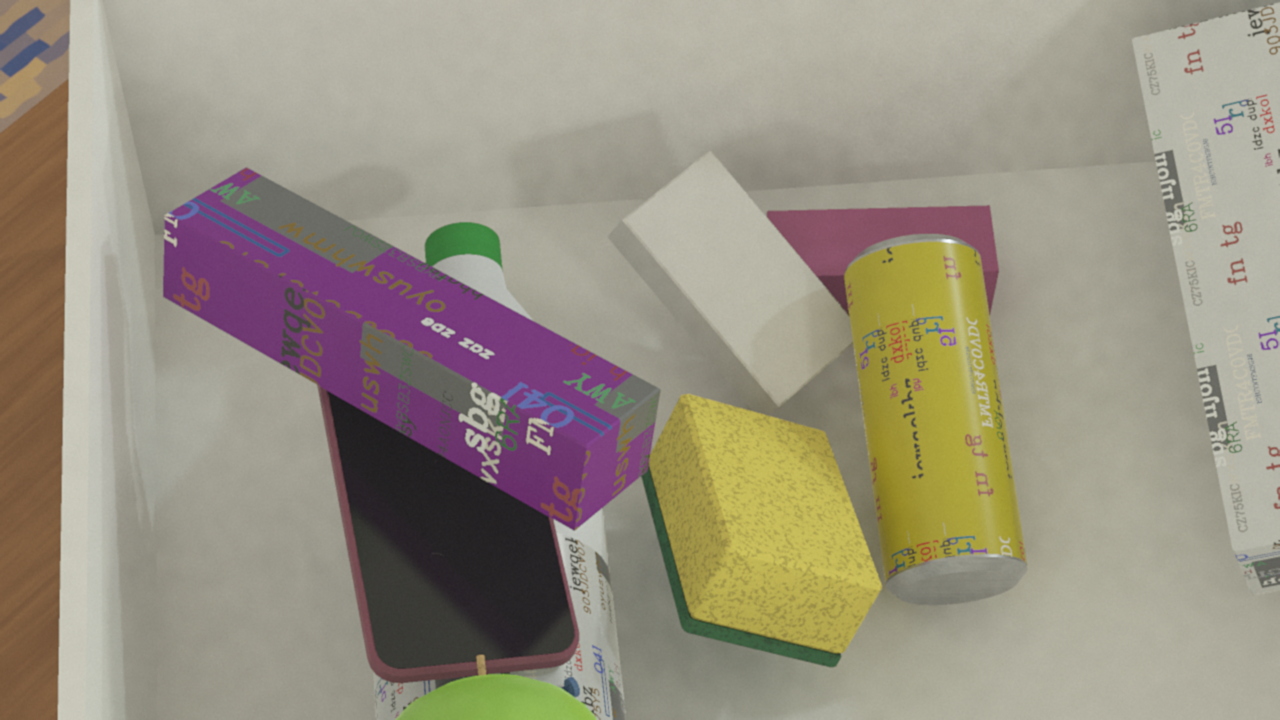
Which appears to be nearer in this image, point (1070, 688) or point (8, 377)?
point (1070, 688)

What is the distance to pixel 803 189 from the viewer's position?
116.9cm

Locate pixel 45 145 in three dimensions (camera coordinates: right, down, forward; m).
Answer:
(-0.254, -0.092, 1.182)

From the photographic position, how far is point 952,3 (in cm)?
108.0

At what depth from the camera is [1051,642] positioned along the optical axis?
105.0 cm

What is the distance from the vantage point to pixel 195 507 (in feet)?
3.54

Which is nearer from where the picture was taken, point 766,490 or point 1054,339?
point 766,490

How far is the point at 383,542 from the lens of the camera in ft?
3.12

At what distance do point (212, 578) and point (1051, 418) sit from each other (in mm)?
337

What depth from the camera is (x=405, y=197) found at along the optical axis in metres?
1.15

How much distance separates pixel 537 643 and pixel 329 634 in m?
0.14

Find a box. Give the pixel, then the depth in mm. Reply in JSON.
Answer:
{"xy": [411, 346], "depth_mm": 928}

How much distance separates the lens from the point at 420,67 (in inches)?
42.51

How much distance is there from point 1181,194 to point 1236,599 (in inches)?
6.24

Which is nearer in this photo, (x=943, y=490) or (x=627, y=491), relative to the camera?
(x=943, y=490)

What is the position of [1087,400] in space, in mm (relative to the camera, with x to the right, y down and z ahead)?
(180, 16, 1111)

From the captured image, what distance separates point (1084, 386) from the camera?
3.657 ft

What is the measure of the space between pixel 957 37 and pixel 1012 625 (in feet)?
0.77
